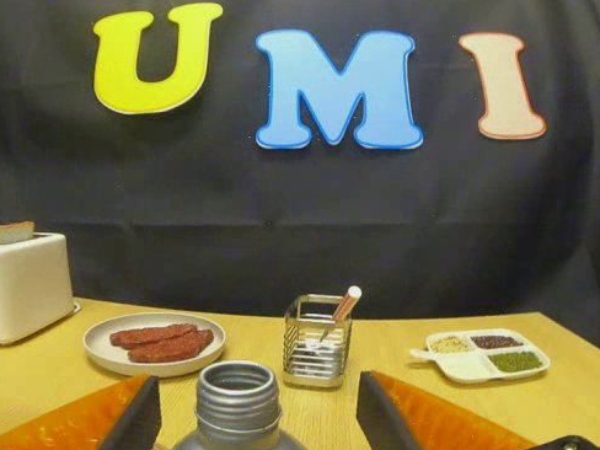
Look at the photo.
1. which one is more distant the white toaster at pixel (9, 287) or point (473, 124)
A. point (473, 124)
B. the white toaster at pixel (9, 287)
A.
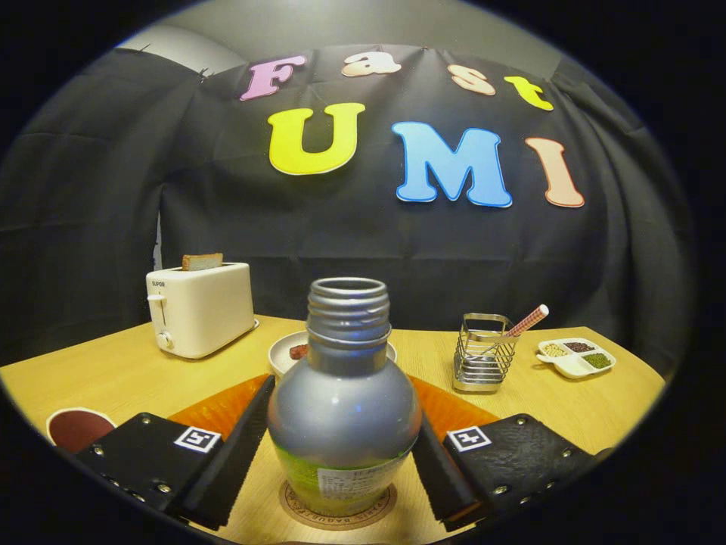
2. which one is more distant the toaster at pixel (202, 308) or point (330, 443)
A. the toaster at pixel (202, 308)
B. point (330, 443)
A.
